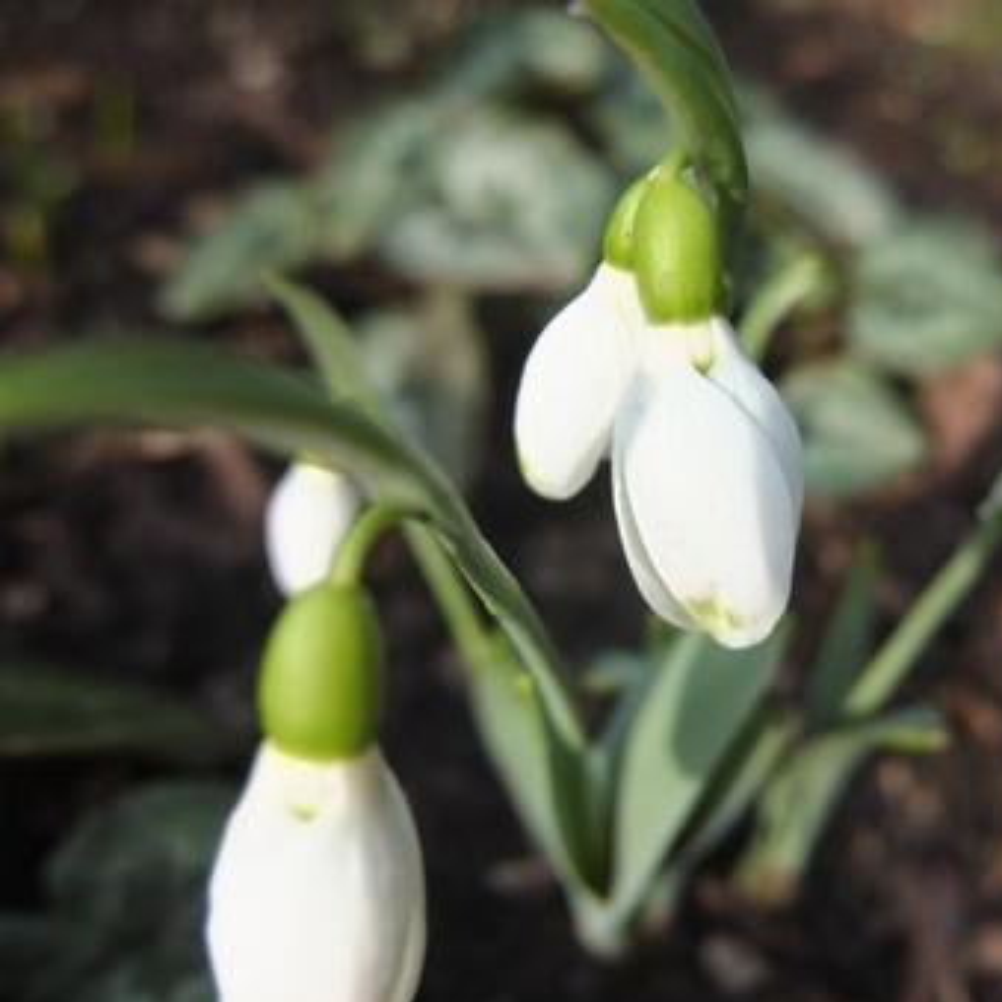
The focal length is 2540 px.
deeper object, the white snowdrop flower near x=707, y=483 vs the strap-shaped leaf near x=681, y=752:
strap-shaped leaf
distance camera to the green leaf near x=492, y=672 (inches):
8
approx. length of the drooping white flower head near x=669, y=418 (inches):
1
